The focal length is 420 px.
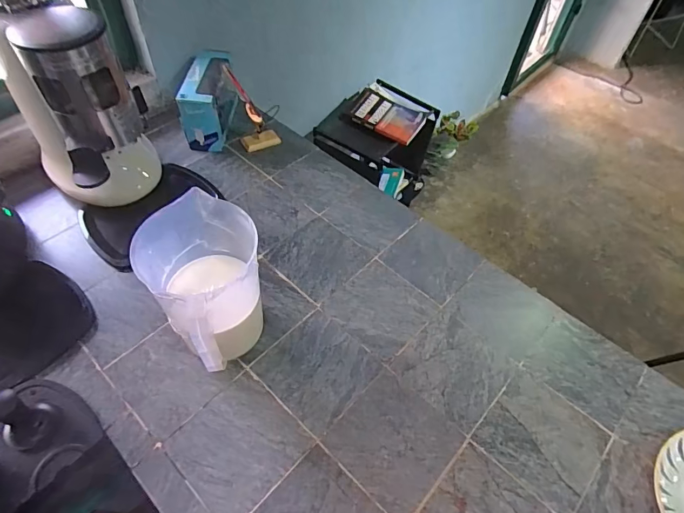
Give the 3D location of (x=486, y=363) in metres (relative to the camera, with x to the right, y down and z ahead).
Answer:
(0.228, 0.170, 0.664)

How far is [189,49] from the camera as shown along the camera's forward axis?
104.3cm

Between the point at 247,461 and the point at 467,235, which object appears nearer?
the point at 247,461

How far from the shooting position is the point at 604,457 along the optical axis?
0.586 metres

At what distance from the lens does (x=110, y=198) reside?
32.88 inches

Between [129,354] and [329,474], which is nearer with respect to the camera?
[329,474]

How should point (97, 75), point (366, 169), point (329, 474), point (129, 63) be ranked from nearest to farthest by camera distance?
point (329, 474) < point (97, 75) < point (129, 63) < point (366, 169)

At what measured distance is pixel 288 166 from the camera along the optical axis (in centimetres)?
94.6

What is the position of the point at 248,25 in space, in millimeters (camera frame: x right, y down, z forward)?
(-269, -663, 1205)

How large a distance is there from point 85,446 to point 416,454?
43.7 centimetres

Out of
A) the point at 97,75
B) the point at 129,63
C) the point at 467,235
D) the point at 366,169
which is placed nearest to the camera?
the point at 97,75

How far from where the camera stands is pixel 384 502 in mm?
535

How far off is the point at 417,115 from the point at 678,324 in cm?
165.5

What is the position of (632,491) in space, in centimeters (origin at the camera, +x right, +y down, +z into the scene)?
(39.1, 31.5, 56.5)

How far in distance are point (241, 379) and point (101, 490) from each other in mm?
768

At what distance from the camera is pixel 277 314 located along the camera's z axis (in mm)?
696

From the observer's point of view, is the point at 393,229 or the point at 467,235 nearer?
the point at 393,229

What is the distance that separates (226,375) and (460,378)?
0.355 metres

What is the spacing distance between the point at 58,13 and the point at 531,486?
0.946m

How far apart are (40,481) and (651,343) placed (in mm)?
2239

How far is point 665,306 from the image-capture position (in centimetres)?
203.7

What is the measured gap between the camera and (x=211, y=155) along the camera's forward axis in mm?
953

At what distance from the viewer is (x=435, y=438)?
1.926ft
